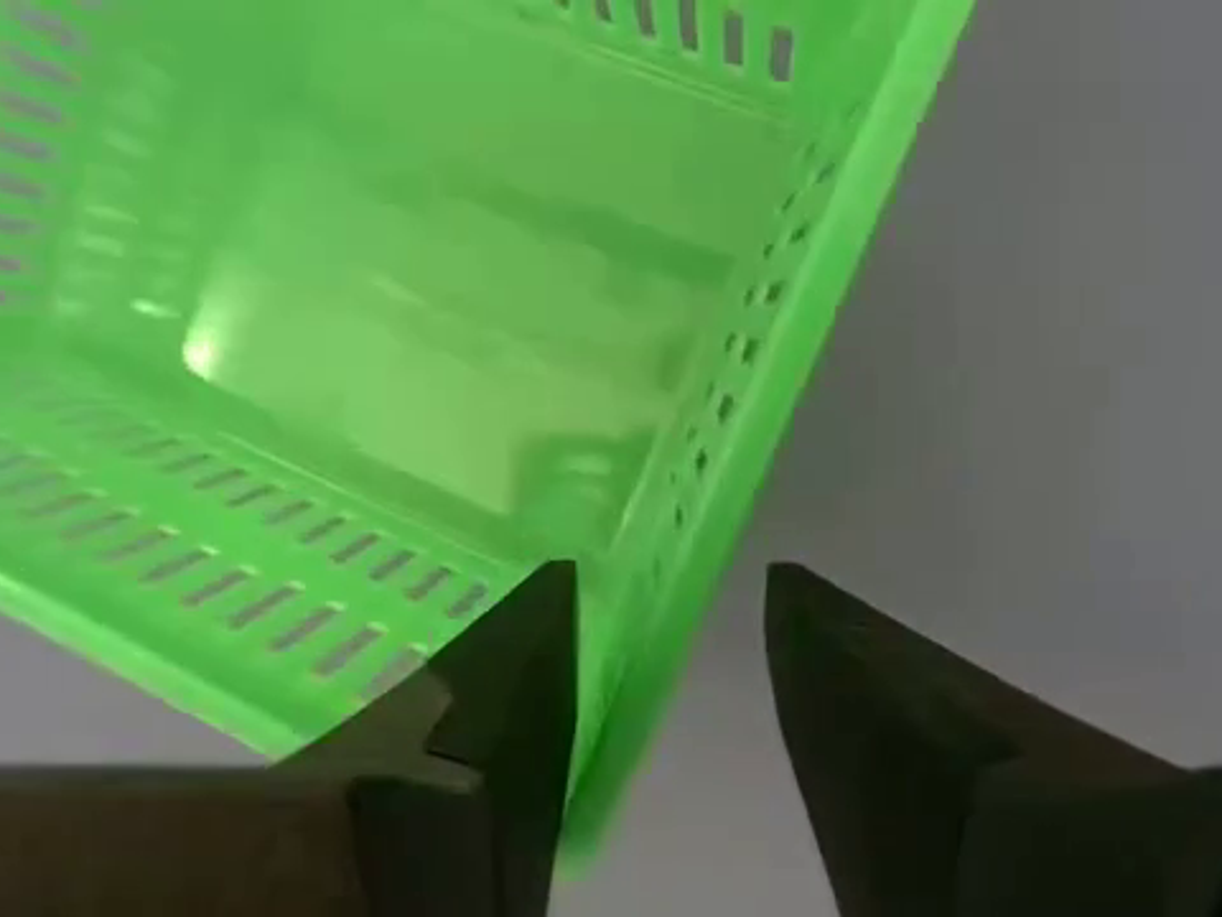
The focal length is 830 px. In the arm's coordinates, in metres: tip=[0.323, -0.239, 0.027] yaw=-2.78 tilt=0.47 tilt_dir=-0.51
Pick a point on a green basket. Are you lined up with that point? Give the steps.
Green basket: pixel (311, 296)
Going straight down, the gripper lands at: (673, 609)
Gap right in the picture ≈ -0.082 m
Gap up in the picture ≈ 0.055 m
Picture right, in the arm's axes = (cos(yaw), sin(yaw)) = (cos(-2.78), sin(-2.78)) = (-0.935, -0.354)
Picture up, in the arm's axes = (-sin(yaw), cos(yaw)) = (0.354, -0.935)
Move = gap right × picture right + gap up × picture up = -0.082 × (-0.935, -0.354) + 0.055 × (0.354, -0.935) = (0.096, -0.022) m
Target = tip + move = (0.323, -0.239) + (0.096, -0.022) = (0.419, -0.261) m
Length of the move = √(0.096² + (-0.022)²) = 0.098 m
Lined up (within 0.02 m)? 0.098 ≥ 0.02, so no
